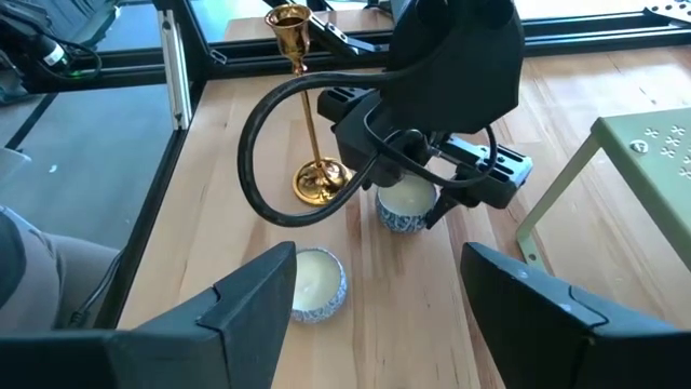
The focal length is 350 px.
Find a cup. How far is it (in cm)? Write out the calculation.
Pixel: (320, 277)
Edge pixels: (317, 322), (324, 248)
Size in the image = √((324 − 317)² + (322 − 248)²) = 74 px
Real size ≈ 6.2 cm
Distance from the camera = focal length × real size / size in the image = 350 × 6.2 / 74 = 29.3 cm
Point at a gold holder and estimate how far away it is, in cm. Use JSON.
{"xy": [322, 177], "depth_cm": 38.5}
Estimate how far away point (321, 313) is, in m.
0.29
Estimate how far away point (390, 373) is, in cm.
27.9
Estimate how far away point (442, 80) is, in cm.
16.0
